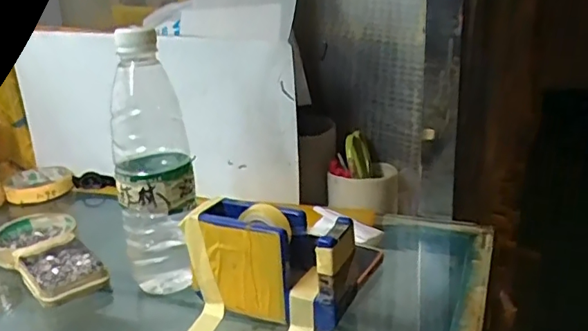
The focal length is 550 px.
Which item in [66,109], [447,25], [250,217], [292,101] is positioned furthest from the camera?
[66,109]

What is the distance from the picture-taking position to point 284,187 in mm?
652

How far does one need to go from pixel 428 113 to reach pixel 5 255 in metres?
0.464

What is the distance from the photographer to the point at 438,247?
0.592 meters

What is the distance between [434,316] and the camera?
0.638 m

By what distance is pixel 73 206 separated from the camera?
30.37 inches

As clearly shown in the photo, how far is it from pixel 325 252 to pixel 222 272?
0.100 meters

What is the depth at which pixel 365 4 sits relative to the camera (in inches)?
25.34

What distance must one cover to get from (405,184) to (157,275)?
308 mm

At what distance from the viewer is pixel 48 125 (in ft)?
2.552

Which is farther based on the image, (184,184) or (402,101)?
(402,101)

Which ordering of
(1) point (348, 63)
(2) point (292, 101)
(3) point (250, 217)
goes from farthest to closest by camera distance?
(1) point (348, 63)
(2) point (292, 101)
(3) point (250, 217)

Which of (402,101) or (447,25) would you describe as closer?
(447,25)

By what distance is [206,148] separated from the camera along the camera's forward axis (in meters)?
0.672

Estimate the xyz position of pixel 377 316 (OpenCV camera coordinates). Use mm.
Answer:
(107, 194, 709)

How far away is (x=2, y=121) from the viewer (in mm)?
785

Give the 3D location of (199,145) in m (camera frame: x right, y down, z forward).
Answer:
(-0.116, -0.025, 0.673)

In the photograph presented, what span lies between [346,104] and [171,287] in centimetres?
33.6

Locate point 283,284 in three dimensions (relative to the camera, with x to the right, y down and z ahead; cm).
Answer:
(-0.8, 9.2, 42.4)

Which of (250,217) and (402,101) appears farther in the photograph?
(402,101)

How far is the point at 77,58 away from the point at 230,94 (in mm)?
223

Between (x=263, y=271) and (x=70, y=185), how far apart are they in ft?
1.446

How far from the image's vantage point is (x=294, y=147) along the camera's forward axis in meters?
0.618
